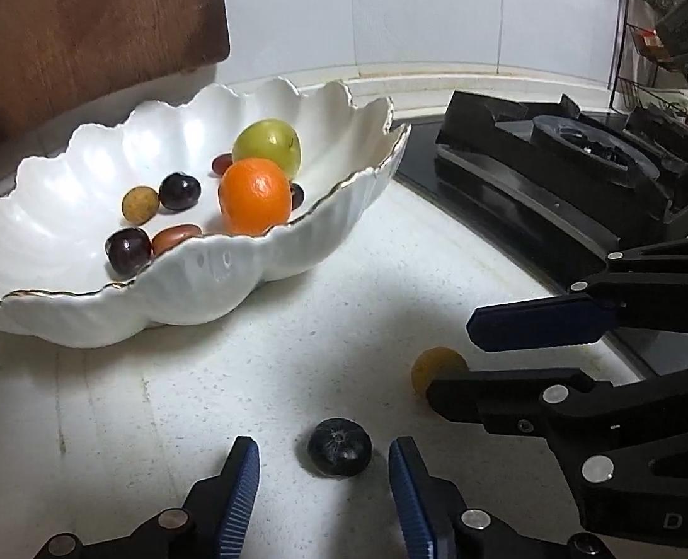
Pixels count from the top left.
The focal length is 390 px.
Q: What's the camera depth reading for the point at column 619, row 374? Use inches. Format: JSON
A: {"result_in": 6}
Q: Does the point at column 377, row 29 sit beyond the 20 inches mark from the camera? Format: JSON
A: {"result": false}
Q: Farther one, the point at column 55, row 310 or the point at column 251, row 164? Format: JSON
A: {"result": "point at column 251, row 164"}
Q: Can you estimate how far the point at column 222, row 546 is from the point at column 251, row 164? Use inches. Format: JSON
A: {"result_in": 7}
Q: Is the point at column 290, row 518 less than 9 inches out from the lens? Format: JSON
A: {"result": true}
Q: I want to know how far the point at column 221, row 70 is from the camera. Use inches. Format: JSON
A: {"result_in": 13}
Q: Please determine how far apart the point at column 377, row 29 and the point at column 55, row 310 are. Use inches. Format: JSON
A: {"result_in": 17}
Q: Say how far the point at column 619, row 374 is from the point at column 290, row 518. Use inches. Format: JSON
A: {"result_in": 7}
